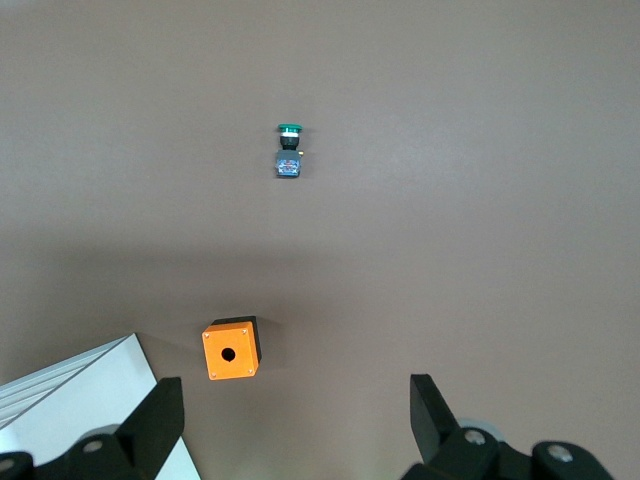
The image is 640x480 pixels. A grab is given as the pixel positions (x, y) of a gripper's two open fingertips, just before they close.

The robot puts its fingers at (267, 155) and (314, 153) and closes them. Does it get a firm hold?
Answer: Yes

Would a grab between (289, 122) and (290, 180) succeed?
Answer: Yes

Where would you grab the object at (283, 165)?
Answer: [[273, 151], [309, 151]]

